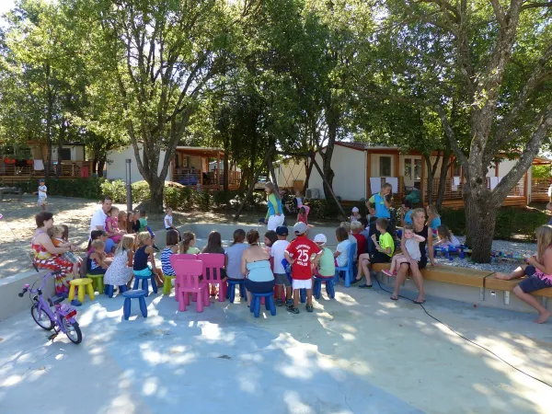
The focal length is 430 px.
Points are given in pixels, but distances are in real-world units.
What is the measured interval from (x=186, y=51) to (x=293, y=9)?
163 inches

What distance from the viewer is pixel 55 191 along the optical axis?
954 inches

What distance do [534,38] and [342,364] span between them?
11.1 meters

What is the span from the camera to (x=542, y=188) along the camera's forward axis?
98.5 feet

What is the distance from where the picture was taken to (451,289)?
22.2 ft

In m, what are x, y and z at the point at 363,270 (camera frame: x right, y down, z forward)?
(1.56, 1.14, 7.67)

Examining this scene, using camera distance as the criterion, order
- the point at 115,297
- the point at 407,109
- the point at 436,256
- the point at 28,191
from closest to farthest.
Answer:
the point at 115,297, the point at 436,256, the point at 407,109, the point at 28,191

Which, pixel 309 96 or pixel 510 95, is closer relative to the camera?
pixel 510 95

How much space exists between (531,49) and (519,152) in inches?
259

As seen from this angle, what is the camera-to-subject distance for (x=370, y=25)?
1005 centimetres

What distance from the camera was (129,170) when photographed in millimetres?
11859

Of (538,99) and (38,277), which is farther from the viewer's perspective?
(538,99)

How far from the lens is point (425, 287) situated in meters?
7.04

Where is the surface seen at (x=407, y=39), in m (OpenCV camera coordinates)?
(3.41, -4.37, 11.23)

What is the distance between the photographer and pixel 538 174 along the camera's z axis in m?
29.5

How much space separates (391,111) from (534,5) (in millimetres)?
4347

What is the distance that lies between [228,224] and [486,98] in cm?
845

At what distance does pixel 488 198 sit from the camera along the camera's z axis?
7.97m

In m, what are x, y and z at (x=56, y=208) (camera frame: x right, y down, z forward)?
(-9.31, 0.06, 18.31)

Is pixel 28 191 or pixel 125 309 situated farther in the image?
pixel 28 191

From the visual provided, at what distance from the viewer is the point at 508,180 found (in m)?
7.65

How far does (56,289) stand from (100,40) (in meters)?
9.19

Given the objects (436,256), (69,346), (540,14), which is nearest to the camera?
(69,346)
